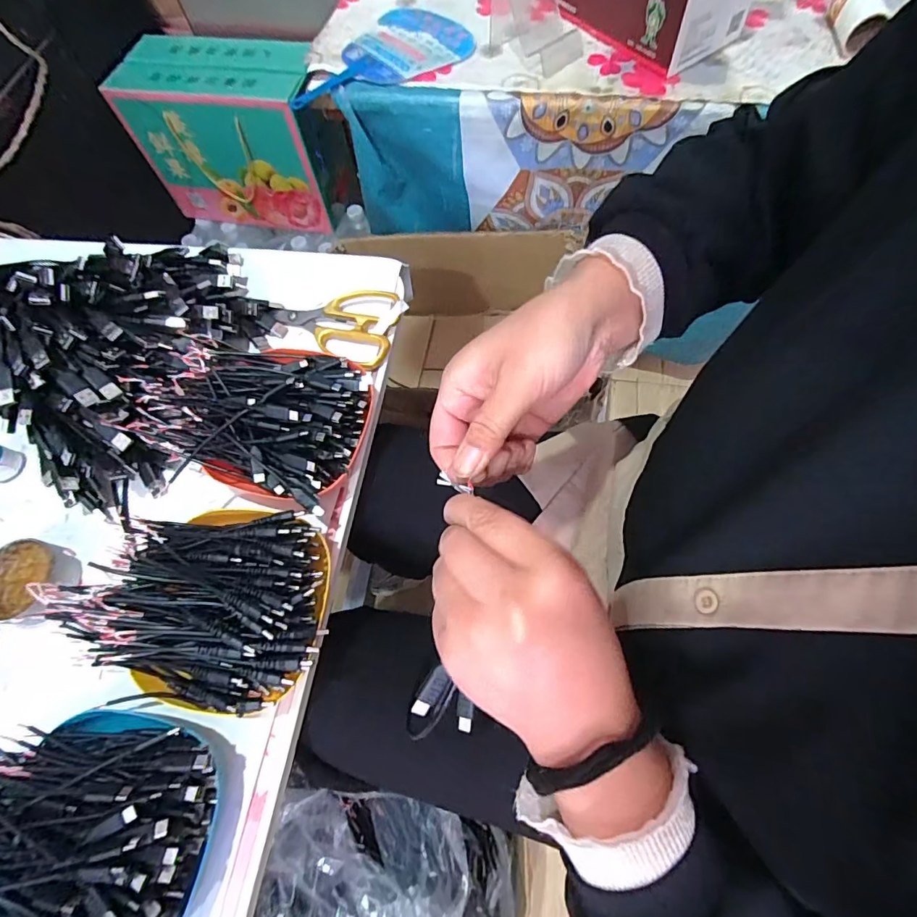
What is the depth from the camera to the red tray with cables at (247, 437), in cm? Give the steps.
Edges: (122, 378), (354, 455)
True size across the view ≈ 20.9 cm
Size in pixels = √((354 − 122)² + (455 − 378)²) = 244 px
Focal length ≈ 470 px
Distance = focal length × true size ÷ size in pixels = 470 × 20.9 ÷ 244 = 40.3 cm
